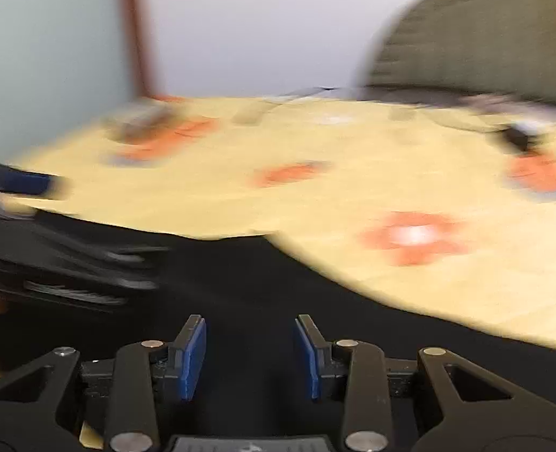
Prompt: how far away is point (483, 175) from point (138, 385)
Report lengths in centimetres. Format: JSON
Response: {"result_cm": 50.5}

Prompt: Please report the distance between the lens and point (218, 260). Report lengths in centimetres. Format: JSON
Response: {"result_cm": 31.8}

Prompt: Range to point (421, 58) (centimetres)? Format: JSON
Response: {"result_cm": 101.9}

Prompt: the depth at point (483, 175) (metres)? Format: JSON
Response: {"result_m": 0.470}

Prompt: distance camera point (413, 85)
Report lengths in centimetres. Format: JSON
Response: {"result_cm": 106.6}

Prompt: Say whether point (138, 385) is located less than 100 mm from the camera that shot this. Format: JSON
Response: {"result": true}

